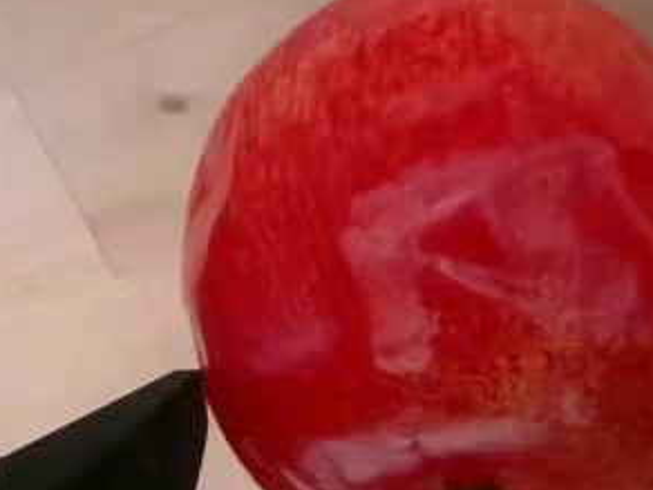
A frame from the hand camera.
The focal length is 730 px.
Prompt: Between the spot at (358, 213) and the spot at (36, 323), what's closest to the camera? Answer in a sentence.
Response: The spot at (358, 213) is closer to the camera.

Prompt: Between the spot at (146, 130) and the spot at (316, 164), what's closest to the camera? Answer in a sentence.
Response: The spot at (316, 164) is closer to the camera.

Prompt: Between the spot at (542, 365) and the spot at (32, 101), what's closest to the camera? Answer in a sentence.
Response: The spot at (542, 365) is closer to the camera.

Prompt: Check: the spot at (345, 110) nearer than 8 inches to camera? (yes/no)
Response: Yes

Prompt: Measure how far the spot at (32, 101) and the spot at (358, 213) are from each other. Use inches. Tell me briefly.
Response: ~4.2 inches

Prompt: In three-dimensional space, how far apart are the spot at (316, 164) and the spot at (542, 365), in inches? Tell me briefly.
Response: About 1.3 inches, straight-line.

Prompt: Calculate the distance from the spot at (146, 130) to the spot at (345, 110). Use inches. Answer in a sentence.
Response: I'd say 3.2 inches.

